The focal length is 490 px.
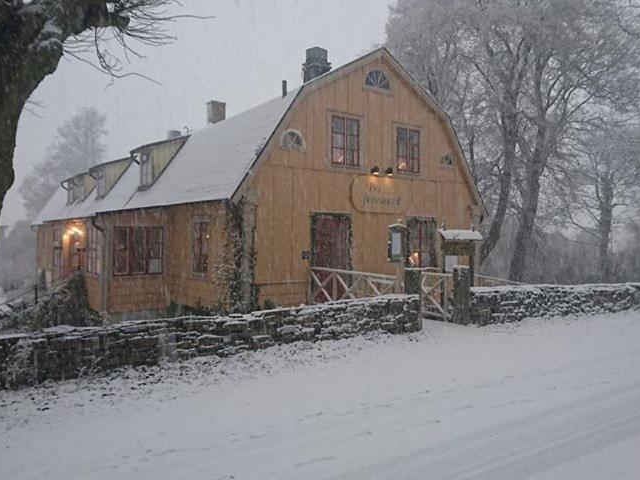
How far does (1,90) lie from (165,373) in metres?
4.51

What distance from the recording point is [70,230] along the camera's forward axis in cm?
2023

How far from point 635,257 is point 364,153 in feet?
55.4

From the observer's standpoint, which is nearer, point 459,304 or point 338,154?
point 459,304

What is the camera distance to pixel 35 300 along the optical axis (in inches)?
680

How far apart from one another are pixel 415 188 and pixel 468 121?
6808 mm

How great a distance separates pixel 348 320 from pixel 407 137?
7.87m

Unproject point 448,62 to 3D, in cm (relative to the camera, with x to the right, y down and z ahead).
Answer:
(542, -747, 2037)

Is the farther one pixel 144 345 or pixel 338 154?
pixel 338 154

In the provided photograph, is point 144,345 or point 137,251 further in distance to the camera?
point 137,251

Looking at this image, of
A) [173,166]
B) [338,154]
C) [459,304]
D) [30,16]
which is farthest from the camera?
[173,166]

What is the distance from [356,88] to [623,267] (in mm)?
18379

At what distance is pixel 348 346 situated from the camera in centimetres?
884

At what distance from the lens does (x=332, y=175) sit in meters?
13.7

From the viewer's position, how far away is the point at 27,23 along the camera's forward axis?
272 inches

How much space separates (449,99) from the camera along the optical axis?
20.8 m

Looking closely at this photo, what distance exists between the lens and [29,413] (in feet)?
19.3

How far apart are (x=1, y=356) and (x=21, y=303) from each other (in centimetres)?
1264

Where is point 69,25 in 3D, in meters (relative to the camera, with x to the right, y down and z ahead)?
(-3.63, -3.12, 7.27)

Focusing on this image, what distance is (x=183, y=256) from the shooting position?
14677 millimetres

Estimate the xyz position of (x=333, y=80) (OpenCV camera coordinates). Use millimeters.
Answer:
(388, -4466, 13691)

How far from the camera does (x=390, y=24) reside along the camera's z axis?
71.7 feet

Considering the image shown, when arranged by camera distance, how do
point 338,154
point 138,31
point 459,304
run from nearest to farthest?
1. point 138,31
2. point 459,304
3. point 338,154
